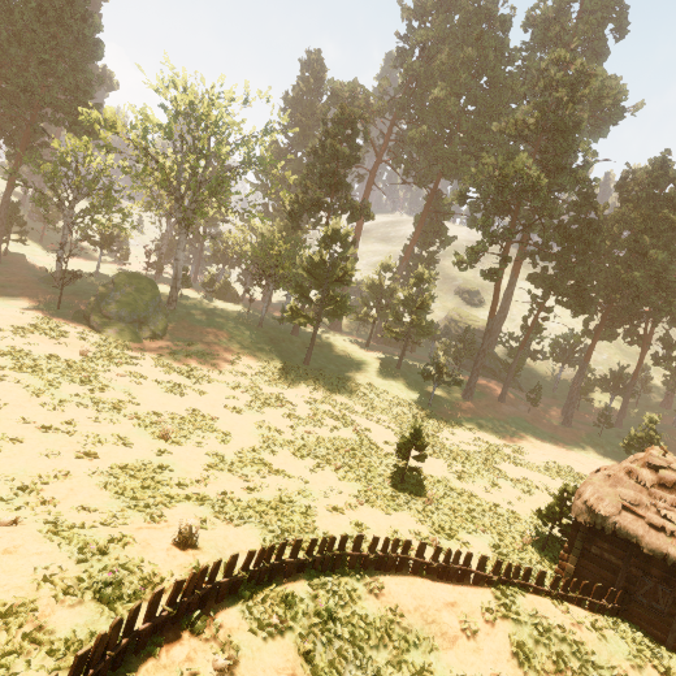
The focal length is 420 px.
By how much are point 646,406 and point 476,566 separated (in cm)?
5674

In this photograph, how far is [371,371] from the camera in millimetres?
43521

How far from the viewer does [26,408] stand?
19.1m

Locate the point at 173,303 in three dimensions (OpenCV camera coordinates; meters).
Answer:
(-16.25, -3.46, 42.38)

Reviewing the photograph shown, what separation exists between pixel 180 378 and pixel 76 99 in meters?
32.8

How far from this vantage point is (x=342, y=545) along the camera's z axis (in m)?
14.0

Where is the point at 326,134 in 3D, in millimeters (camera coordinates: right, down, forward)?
(-1003, -20092, 40838)

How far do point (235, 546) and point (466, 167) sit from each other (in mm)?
49318

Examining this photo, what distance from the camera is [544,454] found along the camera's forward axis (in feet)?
112

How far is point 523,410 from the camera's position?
4709 cm

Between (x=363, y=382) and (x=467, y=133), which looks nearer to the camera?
(x=363, y=382)

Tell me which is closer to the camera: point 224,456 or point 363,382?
point 224,456

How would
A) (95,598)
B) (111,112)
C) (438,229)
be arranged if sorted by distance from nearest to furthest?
1. (95,598)
2. (111,112)
3. (438,229)

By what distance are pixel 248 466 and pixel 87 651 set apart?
41.9 feet

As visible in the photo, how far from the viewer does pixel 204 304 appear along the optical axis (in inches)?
1847

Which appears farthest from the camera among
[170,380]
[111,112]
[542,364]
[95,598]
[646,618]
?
[542,364]

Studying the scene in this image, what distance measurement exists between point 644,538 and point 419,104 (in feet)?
181

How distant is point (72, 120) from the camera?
42413 mm

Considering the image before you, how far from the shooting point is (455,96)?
174 feet

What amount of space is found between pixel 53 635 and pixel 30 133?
50.7m

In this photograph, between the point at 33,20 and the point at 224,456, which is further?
the point at 33,20

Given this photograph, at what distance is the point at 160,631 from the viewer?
955 cm

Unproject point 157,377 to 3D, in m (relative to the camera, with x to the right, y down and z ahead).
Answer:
(-11.88, 2.61, 28.45)
